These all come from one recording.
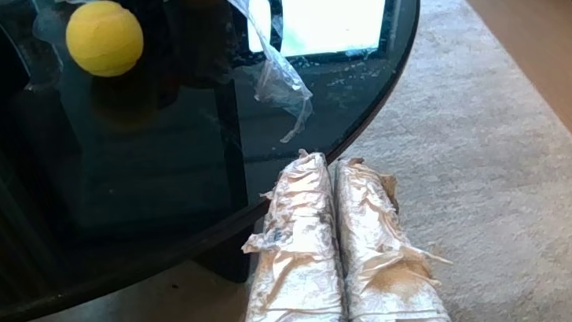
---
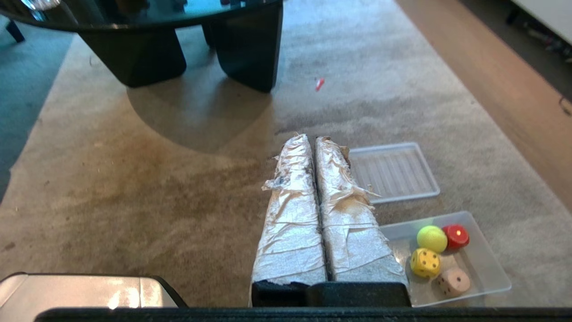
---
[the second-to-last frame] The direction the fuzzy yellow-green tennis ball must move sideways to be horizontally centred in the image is right.
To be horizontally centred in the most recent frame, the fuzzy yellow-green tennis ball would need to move left.
